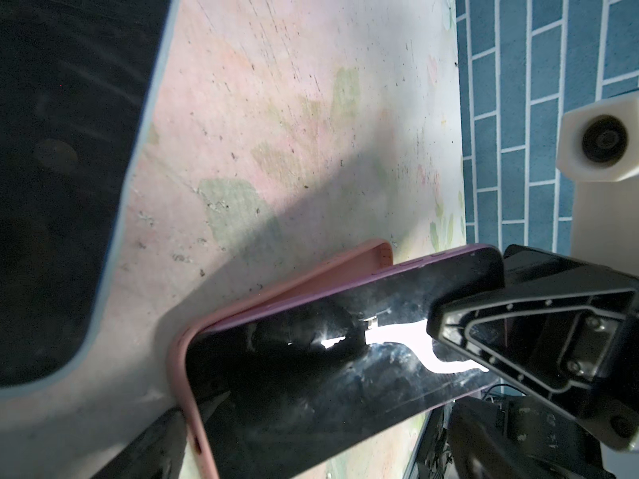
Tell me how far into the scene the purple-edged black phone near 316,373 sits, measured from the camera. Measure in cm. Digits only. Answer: 10.5
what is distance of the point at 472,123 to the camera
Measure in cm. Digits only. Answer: 52.2
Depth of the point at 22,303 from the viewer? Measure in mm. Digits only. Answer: 58
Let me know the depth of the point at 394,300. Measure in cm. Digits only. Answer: 11.6
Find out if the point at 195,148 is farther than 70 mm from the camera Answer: Yes.
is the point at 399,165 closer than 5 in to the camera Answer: No.
